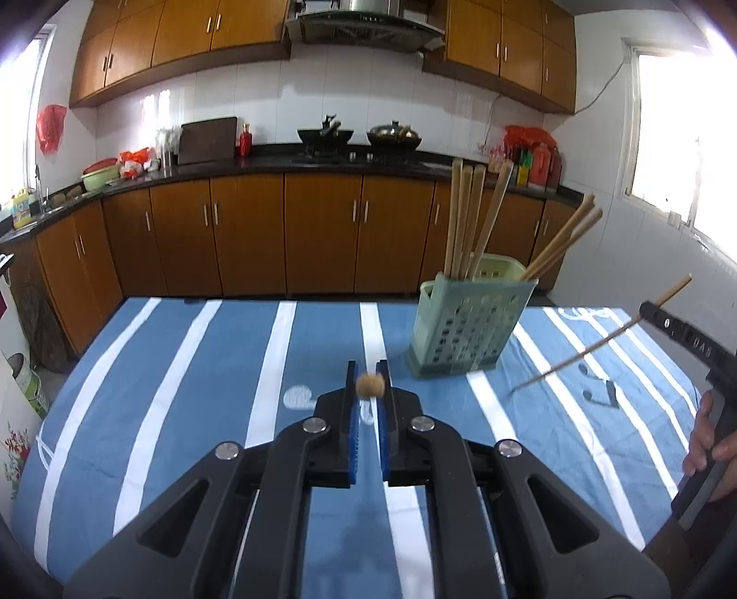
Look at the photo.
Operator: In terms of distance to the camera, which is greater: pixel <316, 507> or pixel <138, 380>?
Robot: pixel <138, 380>
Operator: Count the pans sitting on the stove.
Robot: Two pans
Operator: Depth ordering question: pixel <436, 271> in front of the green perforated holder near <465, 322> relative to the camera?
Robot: no
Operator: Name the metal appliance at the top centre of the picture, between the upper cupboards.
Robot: It is a range hood.
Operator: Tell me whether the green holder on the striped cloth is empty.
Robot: No, it isn't empty.
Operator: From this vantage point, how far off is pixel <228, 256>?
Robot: 53.6 inches
